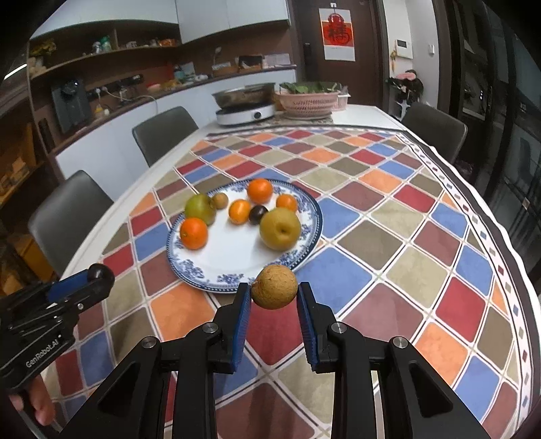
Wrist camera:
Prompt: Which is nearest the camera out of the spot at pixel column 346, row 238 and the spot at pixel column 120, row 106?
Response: spot at pixel column 346, row 238

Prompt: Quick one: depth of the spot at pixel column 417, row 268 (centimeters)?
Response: 20.2

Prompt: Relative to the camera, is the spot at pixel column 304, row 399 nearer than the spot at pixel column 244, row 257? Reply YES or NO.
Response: YES.

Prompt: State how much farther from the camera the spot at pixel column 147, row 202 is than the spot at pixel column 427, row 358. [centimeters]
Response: 26.2

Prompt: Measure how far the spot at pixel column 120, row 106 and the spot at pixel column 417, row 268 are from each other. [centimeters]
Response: 183.1

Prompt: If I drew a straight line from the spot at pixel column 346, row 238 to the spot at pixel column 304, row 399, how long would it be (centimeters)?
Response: 19.0

